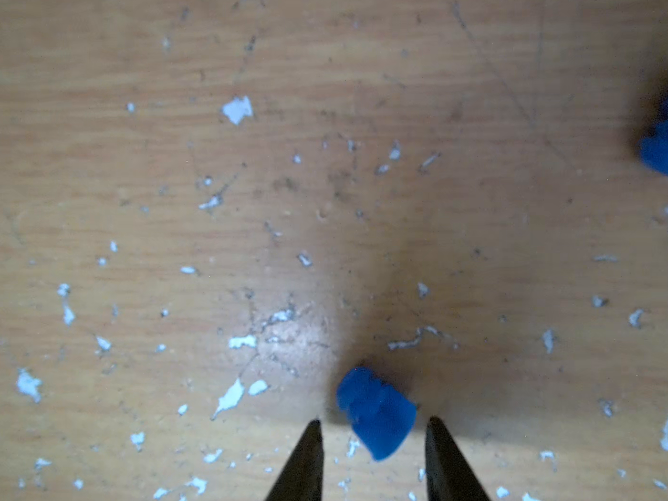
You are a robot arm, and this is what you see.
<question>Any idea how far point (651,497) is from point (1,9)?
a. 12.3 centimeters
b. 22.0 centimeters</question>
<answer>b</answer>
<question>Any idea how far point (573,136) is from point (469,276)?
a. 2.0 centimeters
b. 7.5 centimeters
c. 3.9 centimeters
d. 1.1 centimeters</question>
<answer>c</answer>
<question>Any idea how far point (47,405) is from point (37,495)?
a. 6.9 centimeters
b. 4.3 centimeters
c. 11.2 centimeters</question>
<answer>b</answer>
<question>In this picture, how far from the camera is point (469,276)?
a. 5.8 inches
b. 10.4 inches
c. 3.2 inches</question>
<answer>c</answer>
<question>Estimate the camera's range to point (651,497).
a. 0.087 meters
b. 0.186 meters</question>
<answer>a</answer>
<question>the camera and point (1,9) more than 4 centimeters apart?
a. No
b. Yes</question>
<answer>b</answer>
